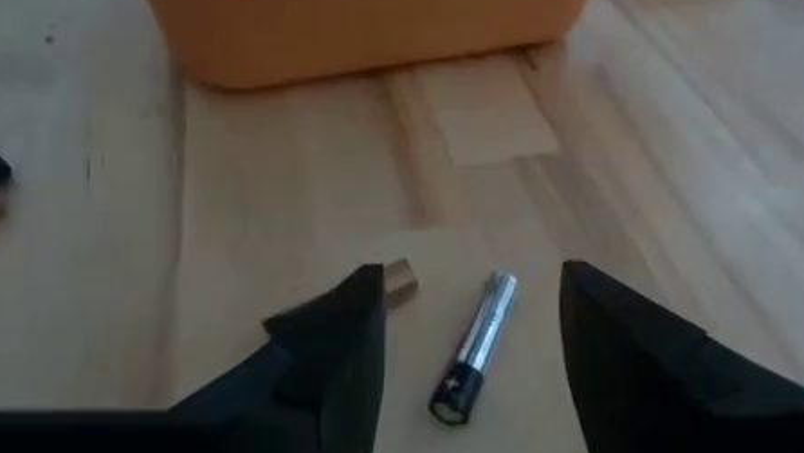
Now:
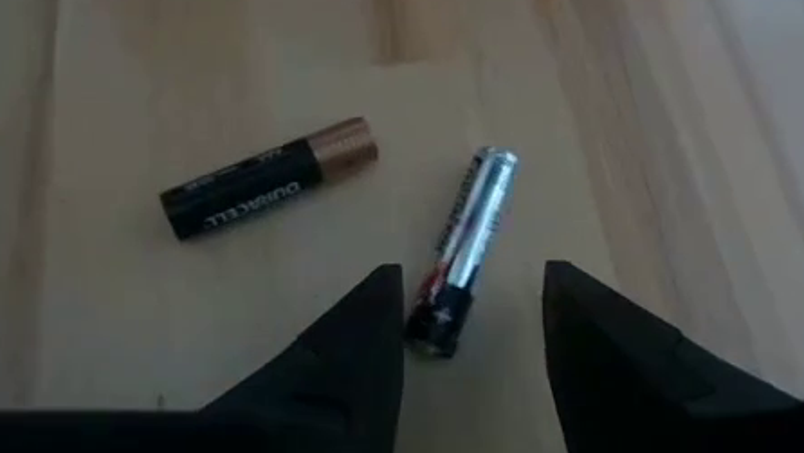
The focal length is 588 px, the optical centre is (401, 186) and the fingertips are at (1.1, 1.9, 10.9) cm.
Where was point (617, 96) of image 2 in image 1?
[592, 237]
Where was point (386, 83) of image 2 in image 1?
[418, 240]
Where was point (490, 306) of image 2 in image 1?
[500, 390]
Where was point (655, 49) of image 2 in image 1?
[616, 203]
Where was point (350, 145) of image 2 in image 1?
[401, 279]
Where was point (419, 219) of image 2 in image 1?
[447, 331]
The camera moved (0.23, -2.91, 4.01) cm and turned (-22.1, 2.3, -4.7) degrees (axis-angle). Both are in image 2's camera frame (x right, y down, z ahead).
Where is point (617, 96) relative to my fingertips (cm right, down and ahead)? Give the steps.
Match in image 1: (592, 237)
Lens distortion: small
Corrected for the turn = (592, 237) rotated by (22.1, -2.3, 4.7) degrees = (577, 21)
Parallax in y = 21 − 96 = -75 px
Pixels from centre = 21 − 186 = -165 px
Depth = (focal length × move down − pixels from centre × move ahead) ÷ parallax = (588 × (-2.91) − (-165) × 4.01) ÷ (-75) = (-1711.08 − (-661.65)) ÷ (-75) = -1049.43 ÷ (-75) = 14.0 cm
Right of the camera = (x − centre x) × depth ÷ focal length = (617 − 401) × 14.0 ÷ 588 = 5.1 cm
Down from the camera = (y − centre y) × depth ÷ focal length = (96 − 186) × 14.0 ÷ 588 = -2.1 cm
From the fingertips = (right, down, depth) − fingertips = (5.1, -2.1, 14.0) − (1.1, 1.9, 10.9) = (4.0, -4.0, 3.1) cm
Would closing now pinch that exact spot? no
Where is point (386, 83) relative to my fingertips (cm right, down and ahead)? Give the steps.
Match in image 1: (418, 240)
Lens distortion: small
Corrected for the turn = (418, 240) rotated by (22.1, -2.3, 4.7) degrees = (399, 8)
Parallax in y = 8 − 83 = -75 px
Pixels from centre = 8 − 186 = -178 px
Depth = (focal length × move down − pixels from centre × move ahead) ÷ parallax = (588 × (-2.91) − (-178) × 4.01) ÷ (-75) = (-1711.08 − (-713.78)) ÷ (-75) = -997.3 ÷ (-75) = 13.3 cm
Right of the camera = (x − centre x) × depth ÷ focal length = (386 − 401) × 13.3 ÷ 588 = -0.3 cm
Down from the camera = (y − centre y) × depth ÷ focal length = (83 − 186) × 13.3 ÷ 588 = -2.3 cm
From the fingertips = (right, down, depth) − fingertips = (-0.3, -2.3, 13.3) − (1.1, 1.9, 10.9) = (-1.4, -4.2, 2.4) cm
Would closing now pinch that exact spot? no
